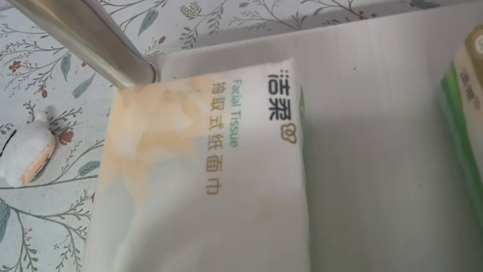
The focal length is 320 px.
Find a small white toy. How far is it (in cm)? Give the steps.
Position in the image: (26, 152)
Opposite edges: (10, 137), (46, 162)
Span in the image = √((46 - 10)² + (162 - 137)²) = 44 px
Actual span ≈ 3.8 cm
Distance = focal length × actual span / span in the image = 320 × 3.8 / 44 = 27.6 cm
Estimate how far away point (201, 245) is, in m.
0.11
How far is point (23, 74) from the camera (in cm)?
35.6
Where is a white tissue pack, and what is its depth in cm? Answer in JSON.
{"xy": [197, 247], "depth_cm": 11.0}
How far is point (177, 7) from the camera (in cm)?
33.6
